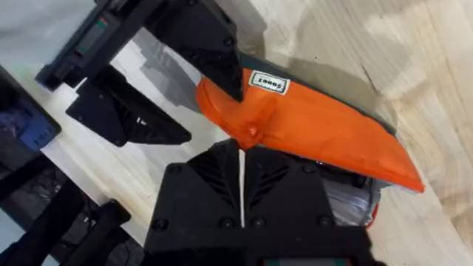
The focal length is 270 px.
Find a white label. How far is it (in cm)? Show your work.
Location: (270, 82)
Edge pixels: (251, 77), (288, 87)
Size in the image = √((288 − 251)² + (87 − 77)²) = 38 px
True size ≈ 3.6 cm
Distance from the camera = focal length × true size / size in the image = 270 × 3.6 / 38 = 25.6 cm
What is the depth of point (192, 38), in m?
0.185
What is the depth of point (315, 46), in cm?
27.6
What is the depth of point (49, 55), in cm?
16.9
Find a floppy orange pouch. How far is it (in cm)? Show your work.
Location: (290, 118)
Edge pixels: (196, 96), (402, 146)
Size in the image = √((402 − 196)² + (146 − 96)²) = 212 px
True size ≈ 19.2 cm
Distance from the camera = focal length × true size / size in the image = 270 × 19.2 / 212 = 24.5 cm
